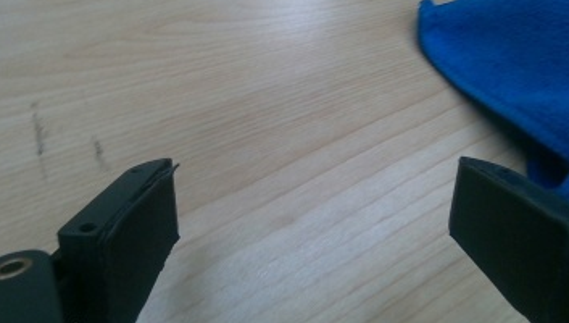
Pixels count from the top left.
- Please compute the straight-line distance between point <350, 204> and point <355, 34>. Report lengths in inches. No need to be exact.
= 4
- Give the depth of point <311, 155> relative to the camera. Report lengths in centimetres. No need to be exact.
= 15
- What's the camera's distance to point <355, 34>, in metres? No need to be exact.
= 0.19
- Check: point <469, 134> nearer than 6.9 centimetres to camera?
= no
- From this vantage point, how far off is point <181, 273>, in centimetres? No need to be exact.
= 12
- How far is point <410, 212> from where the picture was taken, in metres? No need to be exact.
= 0.14
